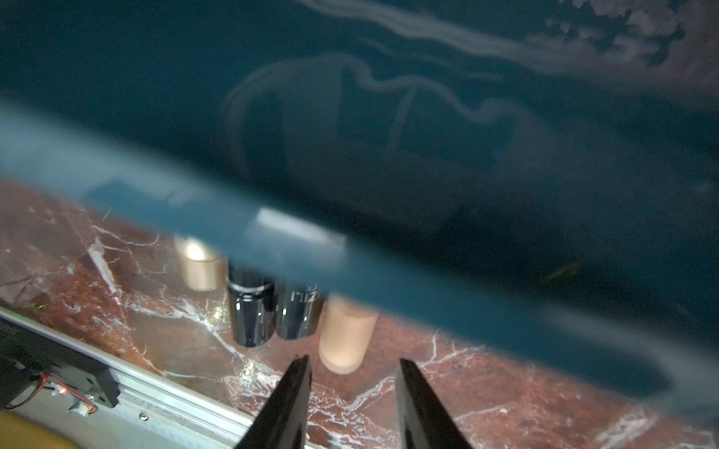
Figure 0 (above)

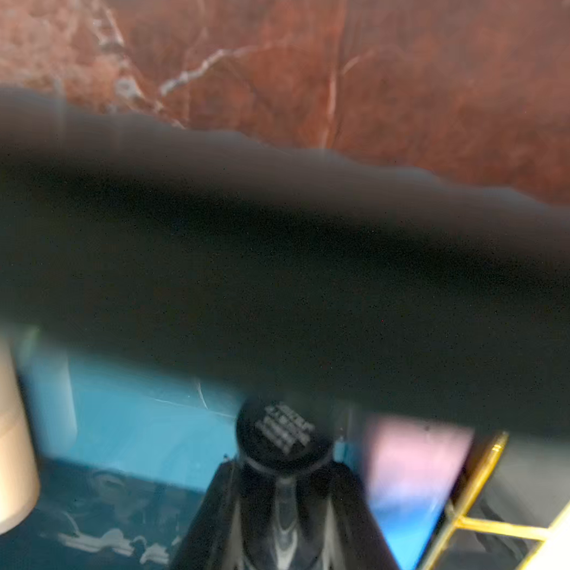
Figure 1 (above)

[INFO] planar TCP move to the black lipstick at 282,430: 0.0 in to the left / 1.0 in up.
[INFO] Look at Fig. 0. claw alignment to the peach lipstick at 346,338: 0.1 in to the left / 0.3 in up.
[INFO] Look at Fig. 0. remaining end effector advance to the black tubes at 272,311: 0.7 in.
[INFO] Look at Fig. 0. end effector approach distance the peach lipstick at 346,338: 0.3 in.
